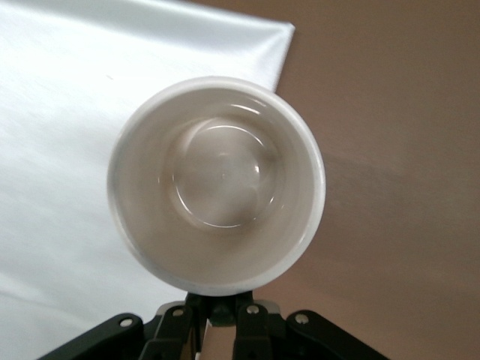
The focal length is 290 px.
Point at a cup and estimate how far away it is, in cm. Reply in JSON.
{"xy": [217, 172], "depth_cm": 19.6}
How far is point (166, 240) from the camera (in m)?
0.156
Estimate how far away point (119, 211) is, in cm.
13.1
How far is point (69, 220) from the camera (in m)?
0.295
